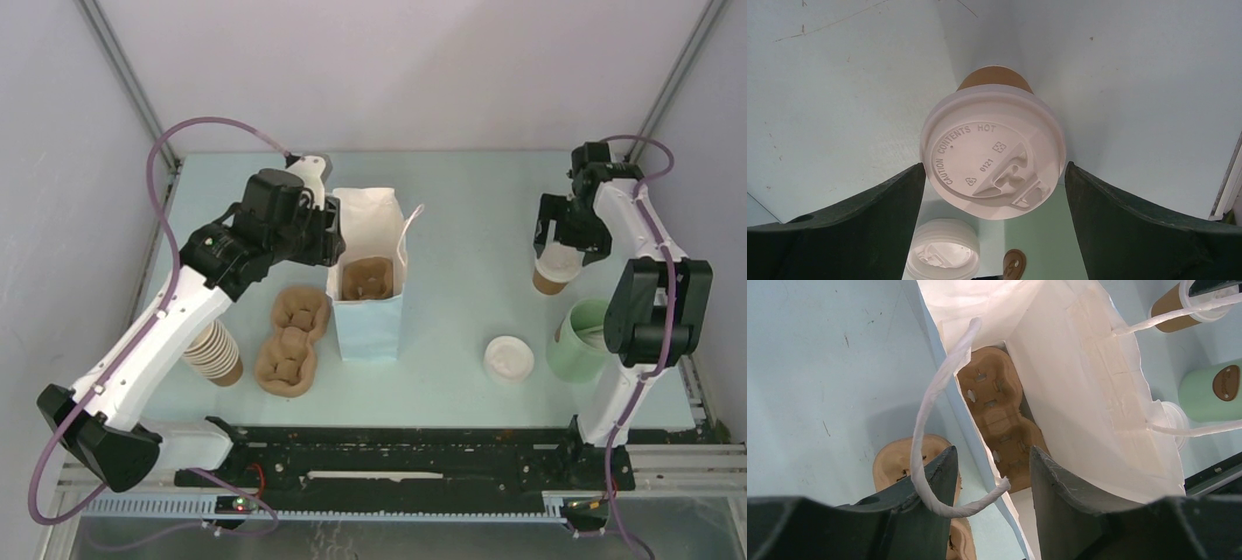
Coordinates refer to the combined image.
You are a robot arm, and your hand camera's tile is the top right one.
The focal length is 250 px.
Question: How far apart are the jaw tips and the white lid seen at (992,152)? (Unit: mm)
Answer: Roughly 13 mm

